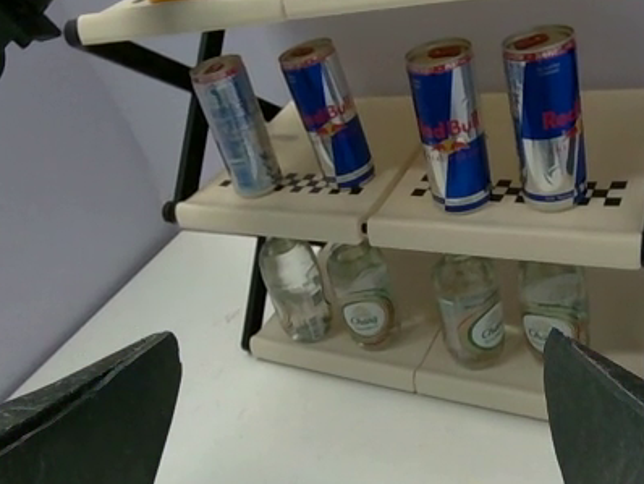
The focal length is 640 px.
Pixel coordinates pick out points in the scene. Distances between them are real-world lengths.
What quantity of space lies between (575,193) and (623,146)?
0.09 m

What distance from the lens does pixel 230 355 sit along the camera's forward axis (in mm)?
831

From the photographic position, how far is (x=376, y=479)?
61.1cm

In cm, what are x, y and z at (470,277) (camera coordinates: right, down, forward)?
(14.1, 3.4, 59.3)

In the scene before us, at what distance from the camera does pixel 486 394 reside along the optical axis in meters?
0.63

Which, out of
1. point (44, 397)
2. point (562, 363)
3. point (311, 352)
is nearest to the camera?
point (44, 397)

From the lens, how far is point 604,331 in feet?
2.08

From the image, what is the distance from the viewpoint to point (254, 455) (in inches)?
26.97

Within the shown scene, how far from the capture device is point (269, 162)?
659 mm

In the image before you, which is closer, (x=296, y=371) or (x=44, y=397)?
(x=44, y=397)

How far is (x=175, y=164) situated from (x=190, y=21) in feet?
1.82

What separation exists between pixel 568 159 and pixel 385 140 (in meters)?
0.24

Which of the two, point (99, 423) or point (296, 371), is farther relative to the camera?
point (296, 371)

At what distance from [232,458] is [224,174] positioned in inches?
12.41

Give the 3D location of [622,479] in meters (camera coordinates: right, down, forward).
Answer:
(0.047, 0.037, 0.093)

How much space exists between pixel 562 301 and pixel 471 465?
0.18 m

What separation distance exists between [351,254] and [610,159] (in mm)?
267

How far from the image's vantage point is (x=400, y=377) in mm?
685

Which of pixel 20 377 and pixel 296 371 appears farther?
pixel 20 377

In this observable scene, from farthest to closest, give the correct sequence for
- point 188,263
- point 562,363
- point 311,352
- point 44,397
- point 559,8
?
point 188,263
point 311,352
point 559,8
point 562,363
point 44,397

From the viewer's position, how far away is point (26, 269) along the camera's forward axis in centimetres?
93.3

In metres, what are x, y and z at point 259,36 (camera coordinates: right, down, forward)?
(-0.076, -0.257, 0.819)

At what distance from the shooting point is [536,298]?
57.4cm
